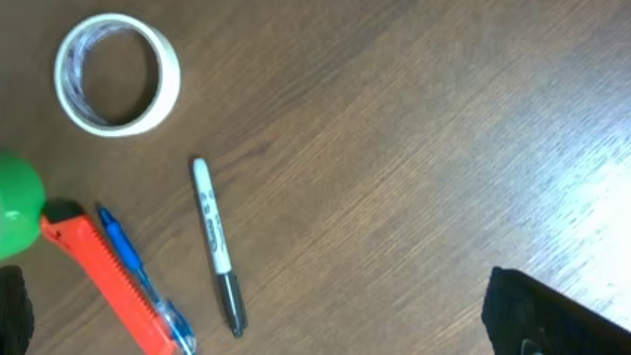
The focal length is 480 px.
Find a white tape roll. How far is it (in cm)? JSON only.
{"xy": [104, 25], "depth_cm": 36.5}
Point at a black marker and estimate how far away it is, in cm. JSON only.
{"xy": [231, 299], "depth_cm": 35.7}
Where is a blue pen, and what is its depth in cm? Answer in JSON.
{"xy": [182, 333], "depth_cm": 36.8}
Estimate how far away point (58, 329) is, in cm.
39.1
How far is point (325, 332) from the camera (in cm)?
35.4
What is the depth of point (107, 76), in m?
0.382
